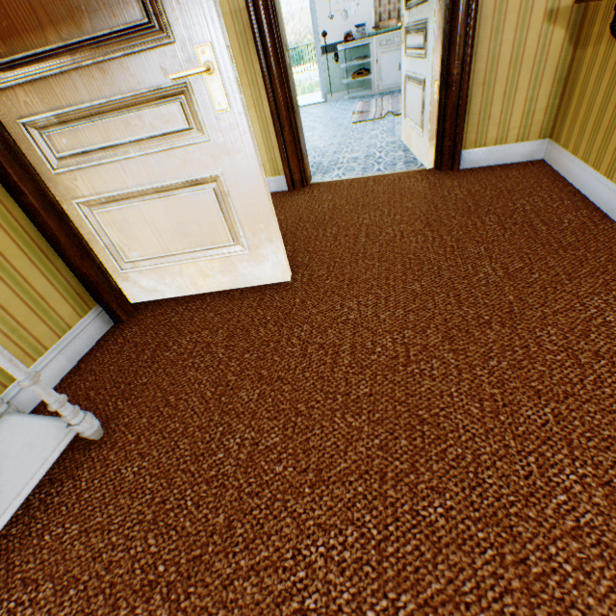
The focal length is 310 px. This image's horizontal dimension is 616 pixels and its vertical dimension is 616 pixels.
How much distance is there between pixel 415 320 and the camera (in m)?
1.51

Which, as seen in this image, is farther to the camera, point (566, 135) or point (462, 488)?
point (566, 135)

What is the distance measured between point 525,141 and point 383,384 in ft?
8.87

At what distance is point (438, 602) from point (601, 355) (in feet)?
3.47

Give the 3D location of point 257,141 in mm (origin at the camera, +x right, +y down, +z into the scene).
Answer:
(-505, -1660, 3080)

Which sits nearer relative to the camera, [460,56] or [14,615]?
[14,615]

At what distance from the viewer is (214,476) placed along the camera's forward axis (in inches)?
43.8

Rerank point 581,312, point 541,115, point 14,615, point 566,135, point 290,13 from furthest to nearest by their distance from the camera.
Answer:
point 290,13 → point 541,115 → point 566,135 → point 581,312 → point 14,615

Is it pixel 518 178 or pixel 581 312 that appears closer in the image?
pixel 581 312

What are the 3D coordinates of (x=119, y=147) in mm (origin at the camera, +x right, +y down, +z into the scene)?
(-925, -788, 1514)

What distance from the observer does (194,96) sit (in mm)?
1357

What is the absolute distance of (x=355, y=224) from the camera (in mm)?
2412

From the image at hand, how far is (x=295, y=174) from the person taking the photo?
3.19 metres

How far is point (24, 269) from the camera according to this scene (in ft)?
4.99

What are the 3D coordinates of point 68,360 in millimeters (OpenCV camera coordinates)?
(-1331, 292, 1714)

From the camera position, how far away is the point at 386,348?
1.41m

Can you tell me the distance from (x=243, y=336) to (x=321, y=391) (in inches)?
22.9

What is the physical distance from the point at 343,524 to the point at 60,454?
1095 mm

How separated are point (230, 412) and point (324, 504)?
1.76ft

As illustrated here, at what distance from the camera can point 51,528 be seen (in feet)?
3.54

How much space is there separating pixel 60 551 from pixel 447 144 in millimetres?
3511

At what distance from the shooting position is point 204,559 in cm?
93

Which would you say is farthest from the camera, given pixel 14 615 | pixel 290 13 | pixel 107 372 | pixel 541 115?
pixel 290 13
